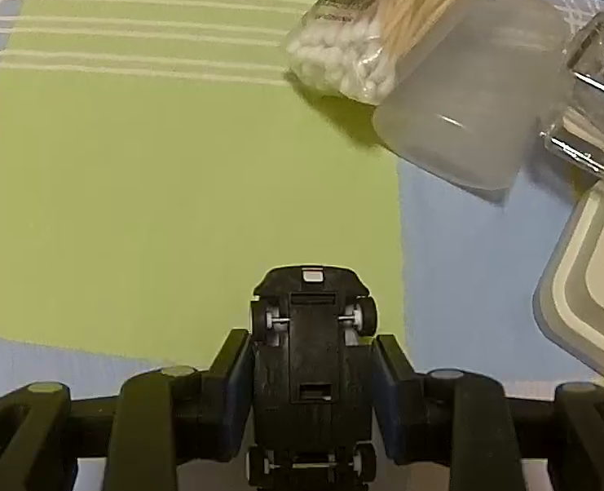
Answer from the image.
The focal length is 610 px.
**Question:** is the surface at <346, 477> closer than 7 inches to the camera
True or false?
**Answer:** true

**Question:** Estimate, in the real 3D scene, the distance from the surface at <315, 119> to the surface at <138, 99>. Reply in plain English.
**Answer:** Around 2.4 inches, point to point.

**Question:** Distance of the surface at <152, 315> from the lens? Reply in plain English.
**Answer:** The surface at <152, 315> sits about 6.9 inches away.

